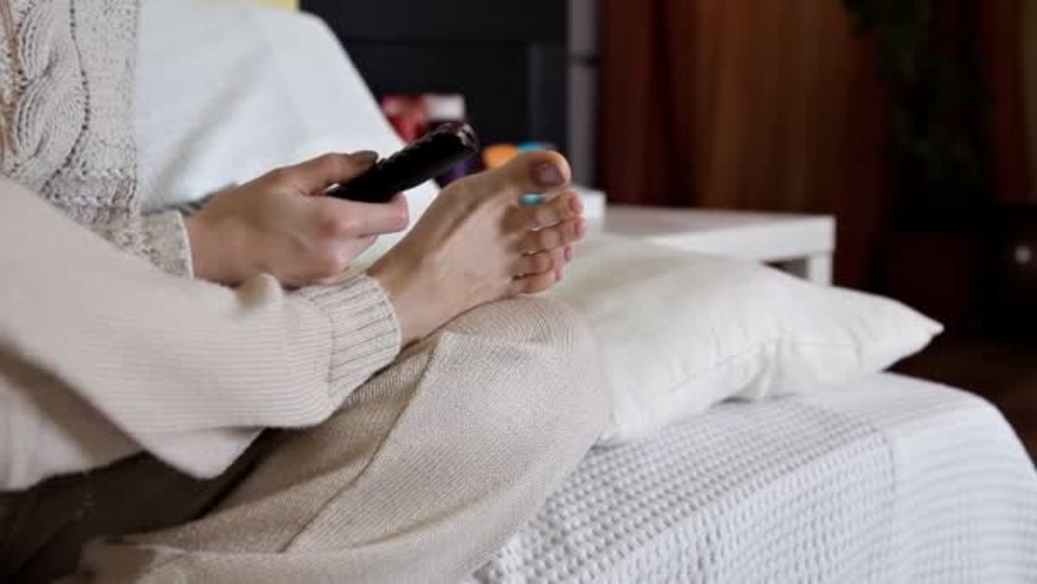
Tell me the distance from the viewpoint to the white bedside table. Report lengths in feet. Leave out the unit.
Answer:
8
Tell me the distance between the camera and the white pillow at (724, 332). Report lengths in feet. Leave out the unit.
Answer:
5
Let me know the depth of the black remote control. Report lengths in feet. Leave out the unit.
Answer:
5
